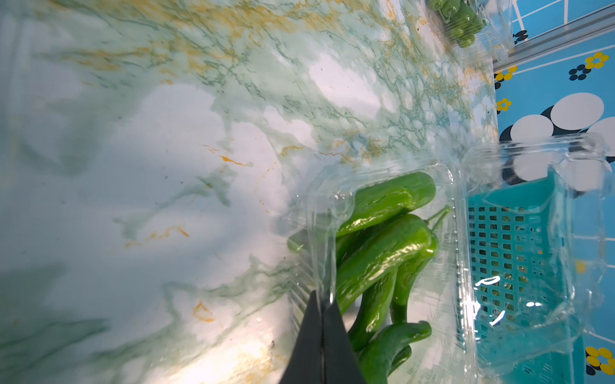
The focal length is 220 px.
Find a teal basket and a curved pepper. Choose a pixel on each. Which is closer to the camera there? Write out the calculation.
Teal basket: pixel (504, 251), depth ≈ 26.1 cm
Curved pepper: pixel (406, 192), depth ≈ 14.1 cm
Depths: 14.1 < 26.1
Closer to the camera: curved pepper
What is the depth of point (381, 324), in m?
0.131
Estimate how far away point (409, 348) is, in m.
0.149
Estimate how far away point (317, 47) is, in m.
0.162
